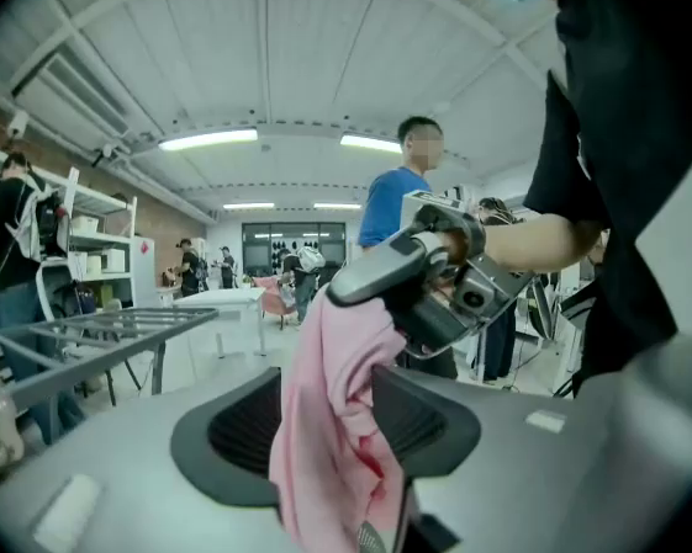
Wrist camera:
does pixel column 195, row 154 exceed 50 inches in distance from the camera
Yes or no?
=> Yes
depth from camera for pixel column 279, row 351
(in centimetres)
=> Approximately 203.0 centimetres.
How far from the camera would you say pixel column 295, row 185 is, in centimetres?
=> Somewhere near 388.9 centimetres.
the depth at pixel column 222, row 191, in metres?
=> 3.429 metres from the camera.
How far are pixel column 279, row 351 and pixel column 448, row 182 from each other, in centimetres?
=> Roughly 480.4 centimetres in a straight line.
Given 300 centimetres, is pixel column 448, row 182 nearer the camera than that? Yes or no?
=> No
